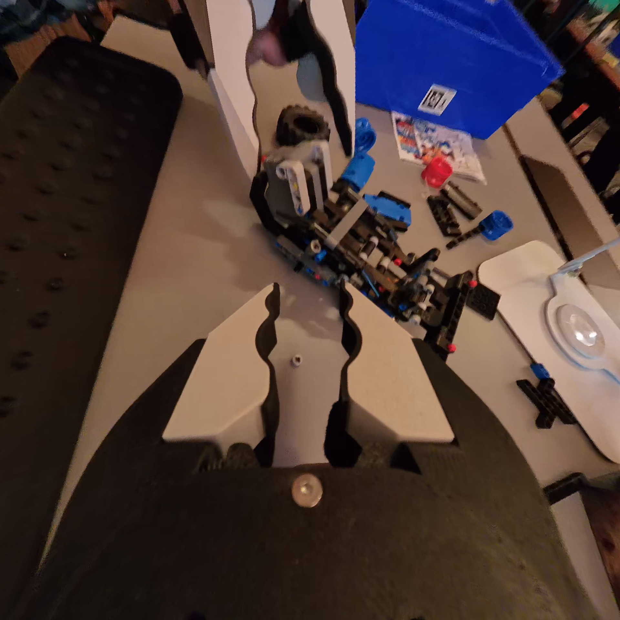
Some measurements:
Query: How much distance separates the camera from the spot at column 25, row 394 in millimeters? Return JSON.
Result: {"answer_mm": 126}
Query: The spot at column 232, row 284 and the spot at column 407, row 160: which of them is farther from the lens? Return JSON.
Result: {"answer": "spot at column 407, row 160"}
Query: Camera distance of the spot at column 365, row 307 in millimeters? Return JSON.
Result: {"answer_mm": 110}
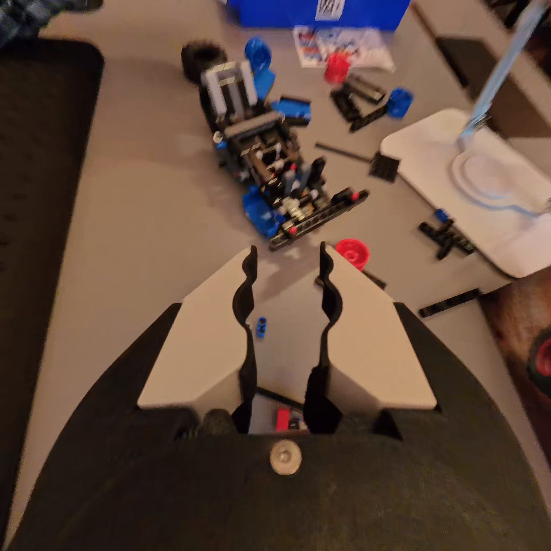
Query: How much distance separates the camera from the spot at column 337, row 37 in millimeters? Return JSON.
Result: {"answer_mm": 412}
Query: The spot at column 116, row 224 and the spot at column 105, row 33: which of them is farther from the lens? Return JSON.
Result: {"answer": "spot at column 105, row 33"}
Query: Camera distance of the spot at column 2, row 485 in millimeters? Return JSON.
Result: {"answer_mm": 164}
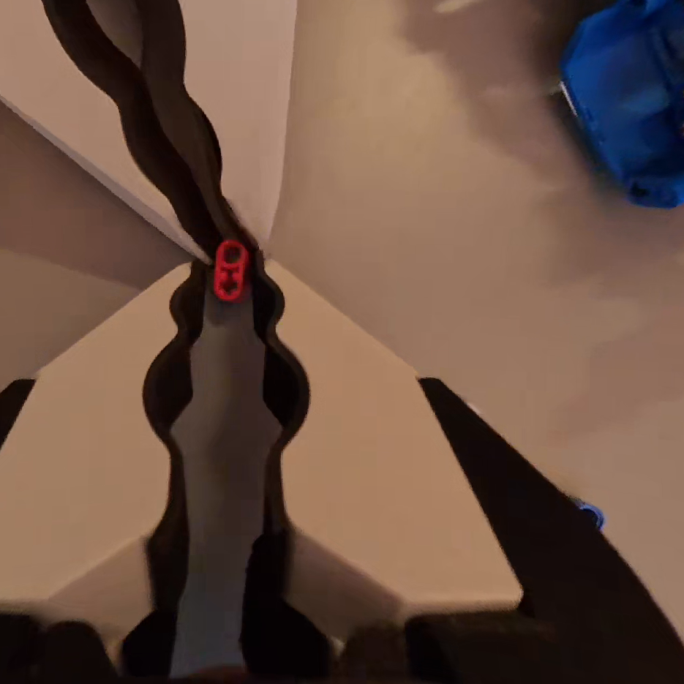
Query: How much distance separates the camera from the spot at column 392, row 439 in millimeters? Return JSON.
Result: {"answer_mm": 86}
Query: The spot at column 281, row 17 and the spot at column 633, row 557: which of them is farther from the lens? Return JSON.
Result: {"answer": "spot at column 633, row 557"}
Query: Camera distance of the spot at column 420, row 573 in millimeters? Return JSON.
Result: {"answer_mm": 70}
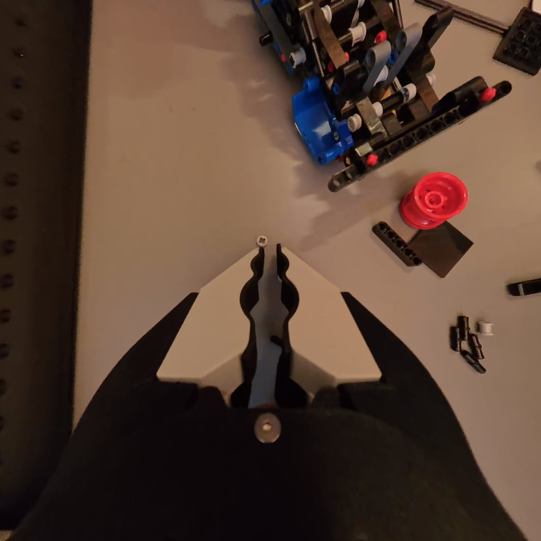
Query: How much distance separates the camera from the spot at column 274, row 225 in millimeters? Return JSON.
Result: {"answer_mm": 164}
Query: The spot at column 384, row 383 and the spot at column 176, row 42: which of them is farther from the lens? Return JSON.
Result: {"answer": "spot at column 176, row 42"}
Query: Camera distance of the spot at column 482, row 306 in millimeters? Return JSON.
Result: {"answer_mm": 156}
